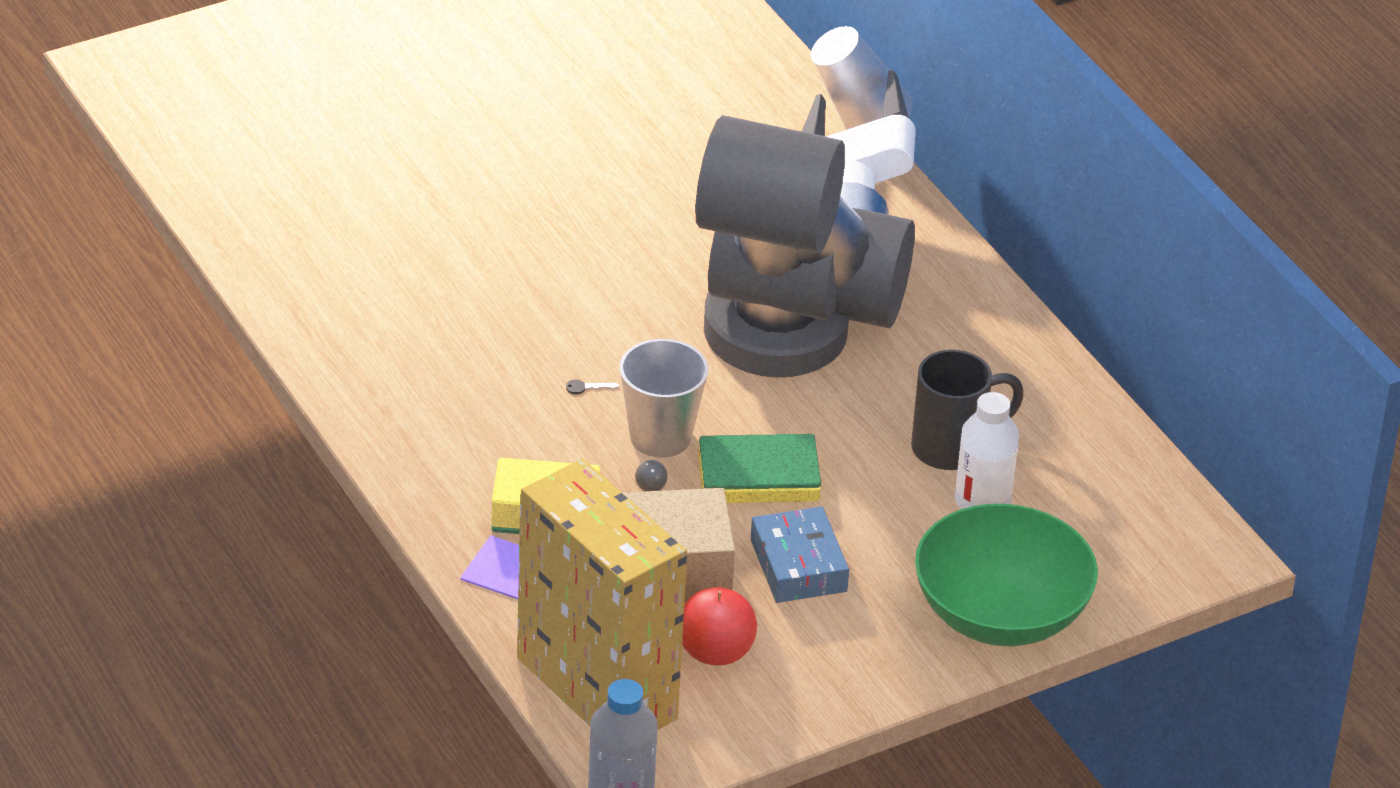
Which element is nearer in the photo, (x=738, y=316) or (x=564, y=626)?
(x=564, y=626)

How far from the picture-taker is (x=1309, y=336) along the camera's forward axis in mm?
4121

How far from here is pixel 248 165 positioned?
14.878ft

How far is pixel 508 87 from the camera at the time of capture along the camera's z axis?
464.9cm

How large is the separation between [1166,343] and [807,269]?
0.374 metres

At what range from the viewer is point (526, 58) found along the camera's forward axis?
15.380 ft

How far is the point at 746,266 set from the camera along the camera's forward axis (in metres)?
4.264

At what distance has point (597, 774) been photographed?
3.853m

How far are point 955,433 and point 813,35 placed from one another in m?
0.778

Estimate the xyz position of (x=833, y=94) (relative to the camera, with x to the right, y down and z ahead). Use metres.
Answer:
(0.134, -0.301, 4.520)

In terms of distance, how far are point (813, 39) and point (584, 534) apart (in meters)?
1.144

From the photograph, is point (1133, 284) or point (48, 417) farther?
point (48, 417)

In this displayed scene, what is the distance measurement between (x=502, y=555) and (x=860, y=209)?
0.521 m

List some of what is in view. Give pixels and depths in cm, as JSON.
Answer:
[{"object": "tile", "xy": [495, 567], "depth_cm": 410.6}]

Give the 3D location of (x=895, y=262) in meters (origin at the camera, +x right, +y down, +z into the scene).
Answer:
(0.186, -0.125, 4.293)

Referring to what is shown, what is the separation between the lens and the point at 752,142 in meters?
4.136

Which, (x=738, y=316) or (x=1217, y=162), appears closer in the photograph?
(x=738, y=316)

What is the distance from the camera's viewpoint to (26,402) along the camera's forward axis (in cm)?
515.5
